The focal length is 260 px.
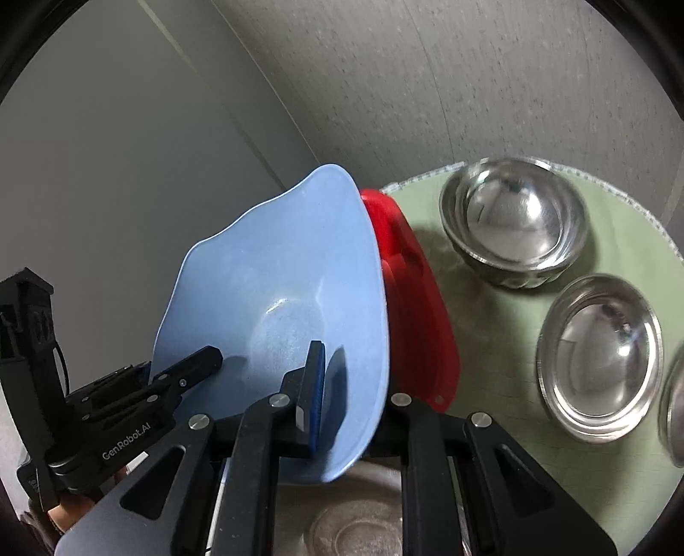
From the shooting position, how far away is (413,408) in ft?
0.241

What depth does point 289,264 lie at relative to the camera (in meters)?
0.189

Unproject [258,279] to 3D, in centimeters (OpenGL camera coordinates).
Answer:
(-6.1, 0.2, -19.8)

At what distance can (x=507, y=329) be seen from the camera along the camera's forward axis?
0.204 m

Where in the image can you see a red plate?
[411,299]

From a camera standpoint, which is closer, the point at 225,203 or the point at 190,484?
the point at 190,484

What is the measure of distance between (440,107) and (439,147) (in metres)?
0.179

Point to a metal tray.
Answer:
(355, 526)

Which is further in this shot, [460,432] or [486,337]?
[486,337]

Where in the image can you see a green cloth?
(492, 307)

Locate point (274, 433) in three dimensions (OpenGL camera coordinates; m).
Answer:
(-0.019, -0.044, -0.067)

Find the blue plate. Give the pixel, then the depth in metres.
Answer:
(278, 273), 0.194 metres

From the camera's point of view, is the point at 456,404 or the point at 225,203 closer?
the point at 456,404

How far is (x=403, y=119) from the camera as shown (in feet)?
2.825

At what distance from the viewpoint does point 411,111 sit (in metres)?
0.817

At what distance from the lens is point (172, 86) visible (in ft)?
1.952

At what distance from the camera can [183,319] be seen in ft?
0.581

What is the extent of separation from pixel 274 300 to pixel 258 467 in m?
0.153

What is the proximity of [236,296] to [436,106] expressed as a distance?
0.952 meters

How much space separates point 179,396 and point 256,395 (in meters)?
0.052

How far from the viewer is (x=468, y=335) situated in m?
0.219
